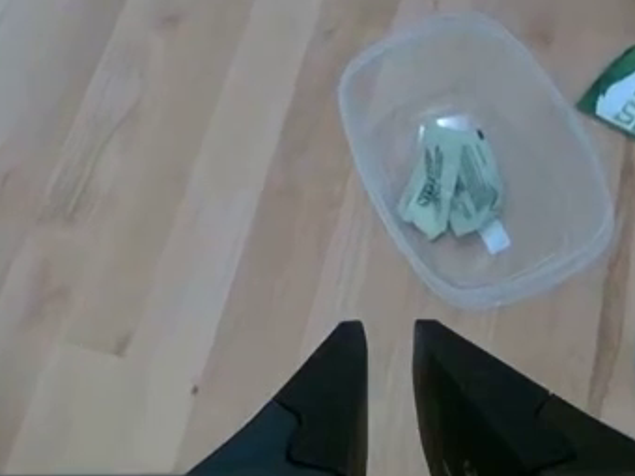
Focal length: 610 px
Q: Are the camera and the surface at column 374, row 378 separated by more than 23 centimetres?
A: Yes.
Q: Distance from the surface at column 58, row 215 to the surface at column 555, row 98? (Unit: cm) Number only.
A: 29.8
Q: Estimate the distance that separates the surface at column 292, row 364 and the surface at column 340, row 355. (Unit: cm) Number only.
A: 22.7
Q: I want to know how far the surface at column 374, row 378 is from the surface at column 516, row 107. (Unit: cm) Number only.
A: 16.7
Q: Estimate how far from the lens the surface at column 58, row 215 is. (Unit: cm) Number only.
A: 37.0
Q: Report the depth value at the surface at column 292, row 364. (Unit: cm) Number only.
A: 31.0
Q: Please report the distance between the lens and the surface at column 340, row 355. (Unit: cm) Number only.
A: 8.9
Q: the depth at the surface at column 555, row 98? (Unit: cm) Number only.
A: 32.8
